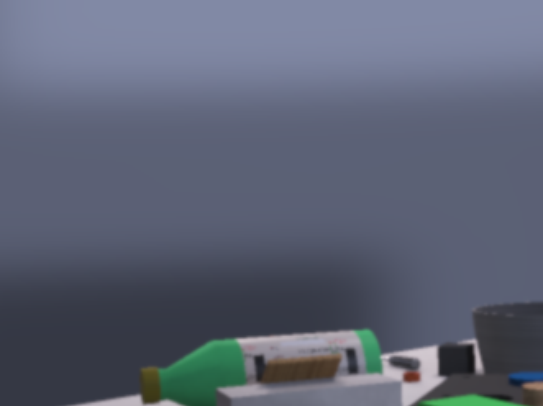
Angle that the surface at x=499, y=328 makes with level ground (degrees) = 84 degrees
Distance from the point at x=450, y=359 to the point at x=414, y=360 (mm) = 60 mm
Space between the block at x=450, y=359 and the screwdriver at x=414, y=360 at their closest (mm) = 32 mm
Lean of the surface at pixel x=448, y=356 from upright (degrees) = 1 degree
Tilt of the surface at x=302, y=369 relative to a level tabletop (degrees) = 46 degrees
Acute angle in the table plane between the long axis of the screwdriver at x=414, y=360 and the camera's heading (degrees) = 29 degrees
